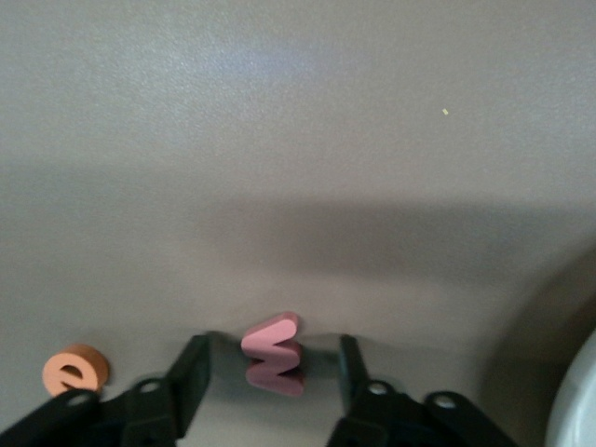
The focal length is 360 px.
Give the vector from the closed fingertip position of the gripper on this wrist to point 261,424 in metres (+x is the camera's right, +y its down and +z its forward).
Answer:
(-0.007, 0.032, 0.002)

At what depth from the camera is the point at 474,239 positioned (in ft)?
0.472

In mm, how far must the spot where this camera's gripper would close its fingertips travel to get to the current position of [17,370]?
123

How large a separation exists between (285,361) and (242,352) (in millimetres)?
21

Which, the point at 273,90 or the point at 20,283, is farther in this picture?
the point at 20,283

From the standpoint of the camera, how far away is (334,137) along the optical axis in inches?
5.52

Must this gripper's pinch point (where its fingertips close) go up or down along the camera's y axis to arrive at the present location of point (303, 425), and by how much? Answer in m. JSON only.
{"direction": "down", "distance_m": 0.032}

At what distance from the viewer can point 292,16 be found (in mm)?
133

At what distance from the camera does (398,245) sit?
14.6 centimetres

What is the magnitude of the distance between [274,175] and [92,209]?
0.079 meters

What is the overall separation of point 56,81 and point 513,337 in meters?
0.214

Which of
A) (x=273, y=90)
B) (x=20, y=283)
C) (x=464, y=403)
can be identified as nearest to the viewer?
(x=464, y=403)

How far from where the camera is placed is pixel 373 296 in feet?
0.495

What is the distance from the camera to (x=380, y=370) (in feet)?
0.514

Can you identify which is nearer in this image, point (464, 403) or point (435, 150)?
point (464, 403)

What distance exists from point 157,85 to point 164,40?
0.017 m

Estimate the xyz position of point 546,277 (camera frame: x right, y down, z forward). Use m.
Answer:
(0.099, 0.021, 0.144)

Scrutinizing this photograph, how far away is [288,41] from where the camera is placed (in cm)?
13.5

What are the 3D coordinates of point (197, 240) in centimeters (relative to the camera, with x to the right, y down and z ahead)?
(-4.3, 0.7, 15.1)

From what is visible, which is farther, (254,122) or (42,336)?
(42,336)

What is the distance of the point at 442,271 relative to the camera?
0.147 meters

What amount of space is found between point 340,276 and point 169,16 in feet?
0.399

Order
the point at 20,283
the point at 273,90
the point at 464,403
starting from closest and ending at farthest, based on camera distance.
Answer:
the point at 464,403, the point at 273,90, the point at 20,283

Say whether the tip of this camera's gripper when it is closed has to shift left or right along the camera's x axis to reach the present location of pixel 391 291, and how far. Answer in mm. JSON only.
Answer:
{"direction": "right", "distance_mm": 49}

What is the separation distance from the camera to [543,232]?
14.2 centimetres

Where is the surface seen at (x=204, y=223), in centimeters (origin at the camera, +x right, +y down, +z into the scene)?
(-4.0, 0.0, 14.9)

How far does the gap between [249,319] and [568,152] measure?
0.471 feet
